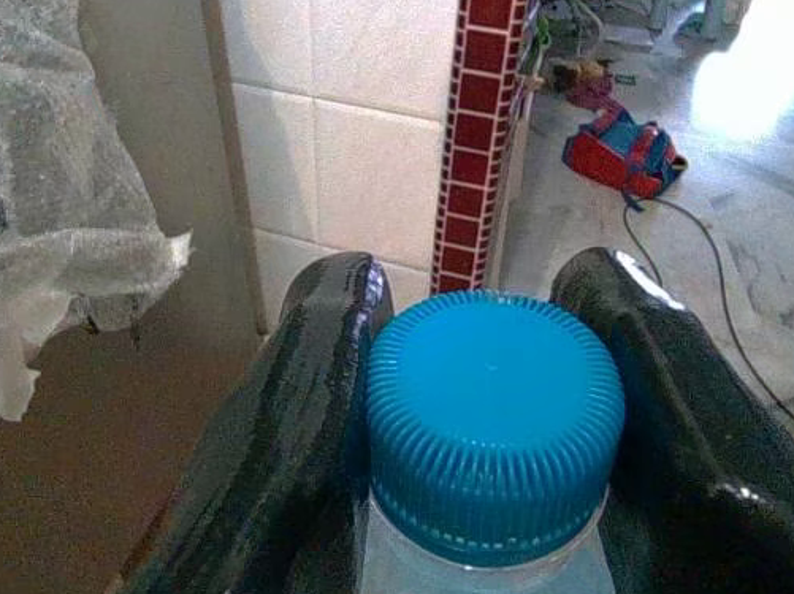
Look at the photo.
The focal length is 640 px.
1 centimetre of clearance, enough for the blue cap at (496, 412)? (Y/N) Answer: N.
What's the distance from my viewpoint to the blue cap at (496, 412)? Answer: 0.065 metres.
